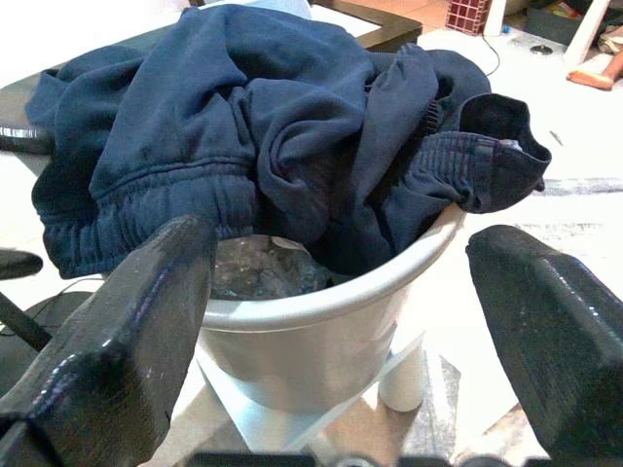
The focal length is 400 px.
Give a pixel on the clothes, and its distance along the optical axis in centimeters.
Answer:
(283, 127), 22.5 centimeters

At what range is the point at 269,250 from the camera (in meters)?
0.291

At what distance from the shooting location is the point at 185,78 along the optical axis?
235mm

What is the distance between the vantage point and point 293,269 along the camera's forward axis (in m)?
0.291

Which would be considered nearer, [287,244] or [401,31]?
[287,244]

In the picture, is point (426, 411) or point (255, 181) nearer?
point (255, 181)

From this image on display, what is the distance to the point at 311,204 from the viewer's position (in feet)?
0.787

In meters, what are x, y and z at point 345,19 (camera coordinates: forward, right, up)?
(0.966, 0.077, 0.522)

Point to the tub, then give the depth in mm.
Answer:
[321, 322], 229 mm

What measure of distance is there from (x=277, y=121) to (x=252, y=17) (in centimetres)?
17.2

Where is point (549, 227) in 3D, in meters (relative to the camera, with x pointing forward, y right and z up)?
(1.023, 0.620, 0.005)

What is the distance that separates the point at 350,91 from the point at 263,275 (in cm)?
14.9

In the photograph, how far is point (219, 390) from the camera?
524 mm

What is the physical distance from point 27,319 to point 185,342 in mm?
934

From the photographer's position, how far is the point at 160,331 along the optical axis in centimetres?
6.8

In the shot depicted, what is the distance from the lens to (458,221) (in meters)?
0.266

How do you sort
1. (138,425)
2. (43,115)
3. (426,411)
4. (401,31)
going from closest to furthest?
(138,425) < (43,115) < (426,411) < (401,31)

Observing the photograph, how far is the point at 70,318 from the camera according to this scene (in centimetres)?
6.2

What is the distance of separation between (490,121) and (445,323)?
2.207 feet
